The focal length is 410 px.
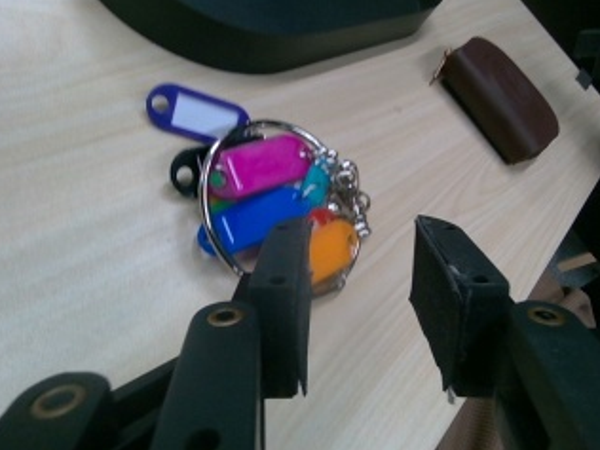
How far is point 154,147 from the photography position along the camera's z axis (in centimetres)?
18.3

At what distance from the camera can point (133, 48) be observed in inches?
7.91

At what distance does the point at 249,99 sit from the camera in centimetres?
22.1

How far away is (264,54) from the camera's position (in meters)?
0.218

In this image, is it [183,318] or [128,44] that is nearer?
[183,318]

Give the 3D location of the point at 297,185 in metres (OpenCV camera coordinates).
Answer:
(-0.001, -0.017, 0.180)

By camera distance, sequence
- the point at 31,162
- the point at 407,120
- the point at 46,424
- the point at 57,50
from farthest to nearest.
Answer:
the point at 407,120 > the point at 57,50 > the point at 31,162 > the point at 46,424

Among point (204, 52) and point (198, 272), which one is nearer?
point (198, 272)

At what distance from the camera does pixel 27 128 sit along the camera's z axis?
162mm

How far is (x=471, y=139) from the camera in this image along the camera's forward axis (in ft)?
1.013

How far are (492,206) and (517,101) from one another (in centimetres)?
9.3

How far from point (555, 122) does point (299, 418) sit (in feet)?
1.033

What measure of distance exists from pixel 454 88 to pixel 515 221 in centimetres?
11.3

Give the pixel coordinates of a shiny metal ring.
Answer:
[215, 236]

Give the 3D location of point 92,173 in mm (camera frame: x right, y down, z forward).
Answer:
(-81, -20, 166)

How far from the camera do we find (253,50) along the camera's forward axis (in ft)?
0.698

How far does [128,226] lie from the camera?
0.534ft

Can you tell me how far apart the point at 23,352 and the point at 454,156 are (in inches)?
10.48
